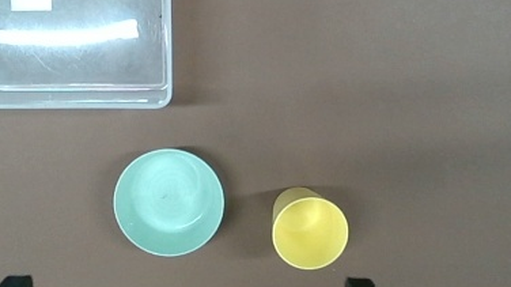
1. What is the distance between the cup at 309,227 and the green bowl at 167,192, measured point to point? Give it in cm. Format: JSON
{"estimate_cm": 16.8}
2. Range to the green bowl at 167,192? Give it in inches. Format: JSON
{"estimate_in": 24.1}
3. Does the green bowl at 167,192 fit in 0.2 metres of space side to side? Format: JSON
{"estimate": true}
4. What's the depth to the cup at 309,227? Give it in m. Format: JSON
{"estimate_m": 0.608}
